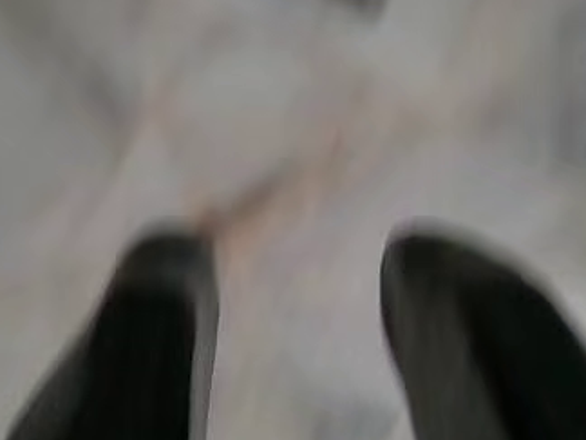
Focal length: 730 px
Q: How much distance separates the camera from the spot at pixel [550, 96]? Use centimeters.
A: 82.1
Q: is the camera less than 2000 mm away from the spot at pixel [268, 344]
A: yes
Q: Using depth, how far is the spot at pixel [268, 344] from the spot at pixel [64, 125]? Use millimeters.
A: 346
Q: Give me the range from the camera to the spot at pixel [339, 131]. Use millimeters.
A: 804
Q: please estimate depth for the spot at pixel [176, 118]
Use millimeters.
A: 813
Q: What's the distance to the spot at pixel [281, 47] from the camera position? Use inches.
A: 32.8
